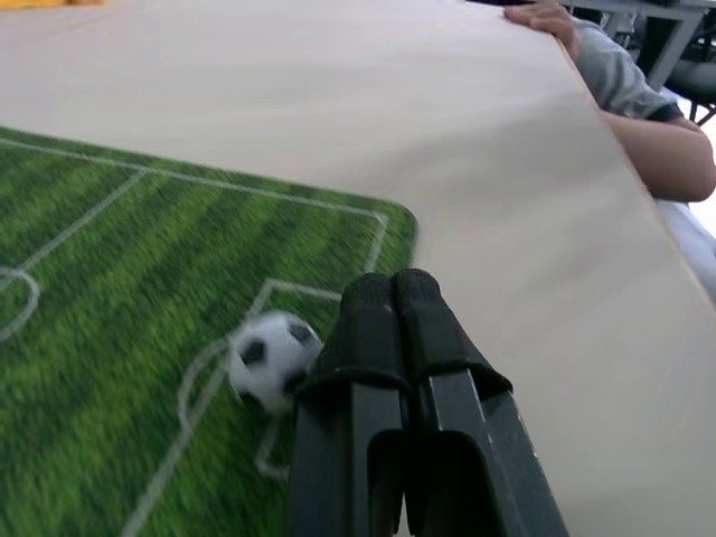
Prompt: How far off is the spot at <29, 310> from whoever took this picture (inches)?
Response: 5.2

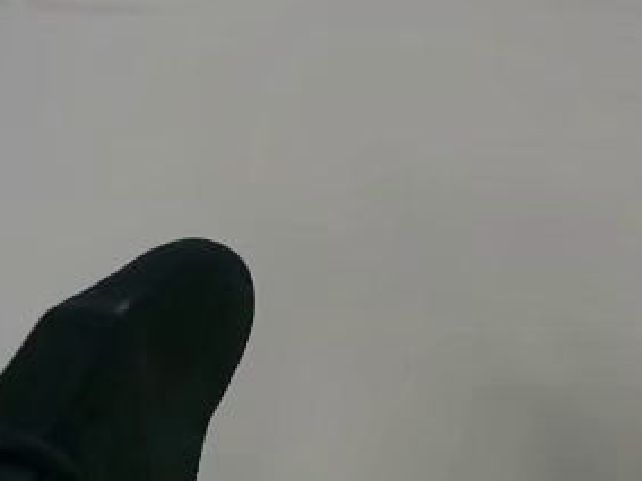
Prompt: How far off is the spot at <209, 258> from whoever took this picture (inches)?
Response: 4.0

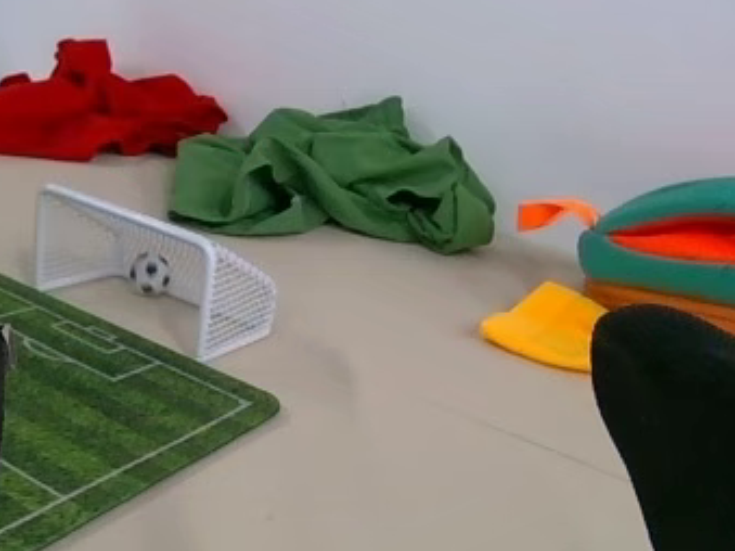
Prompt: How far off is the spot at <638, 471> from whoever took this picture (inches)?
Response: 3.8

